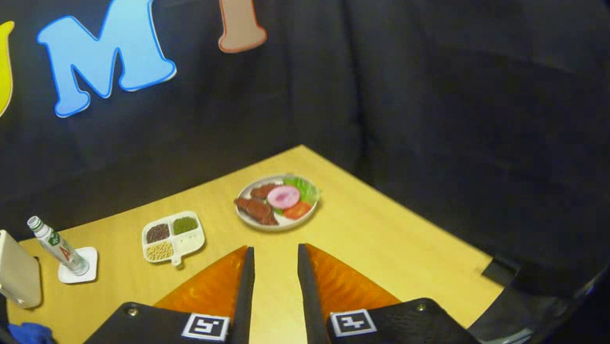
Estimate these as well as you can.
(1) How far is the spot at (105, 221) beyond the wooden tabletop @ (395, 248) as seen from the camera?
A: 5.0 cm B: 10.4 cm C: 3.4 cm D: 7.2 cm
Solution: D
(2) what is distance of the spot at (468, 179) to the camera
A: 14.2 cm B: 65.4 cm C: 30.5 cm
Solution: B
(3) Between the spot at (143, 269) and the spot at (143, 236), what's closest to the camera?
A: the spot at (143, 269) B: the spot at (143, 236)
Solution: A
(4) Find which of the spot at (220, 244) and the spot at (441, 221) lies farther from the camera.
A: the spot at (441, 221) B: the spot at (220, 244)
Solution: A
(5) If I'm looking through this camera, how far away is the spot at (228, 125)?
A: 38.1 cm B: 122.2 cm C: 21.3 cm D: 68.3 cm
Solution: D
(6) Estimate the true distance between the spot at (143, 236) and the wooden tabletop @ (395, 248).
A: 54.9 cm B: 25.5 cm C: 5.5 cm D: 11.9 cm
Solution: A
